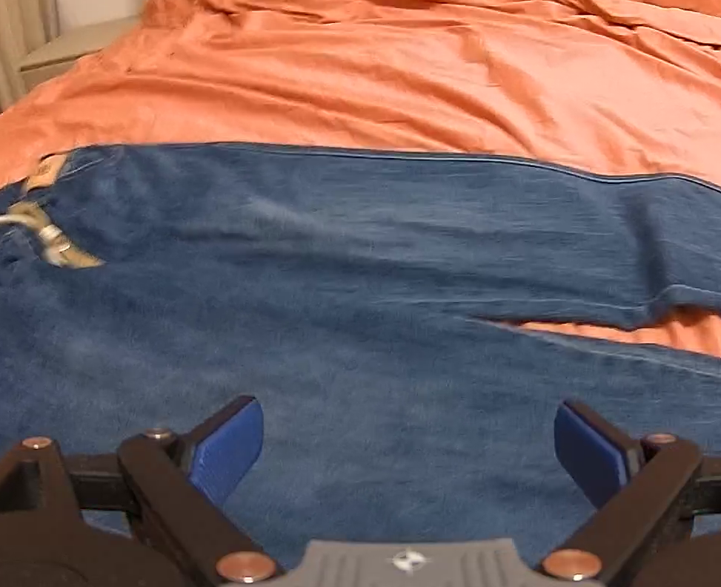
**Question:** Give me the depth of point <286, 317>. Measure in mm.
**Answer:** 374

**Question:** does point <98, 247> sit further than 700 mm away from the lens
Yes or no?
**Answer:** no

**Question:** How far does the camera sit from point <364, 450>? Measure in mm.
**Answer:** 305

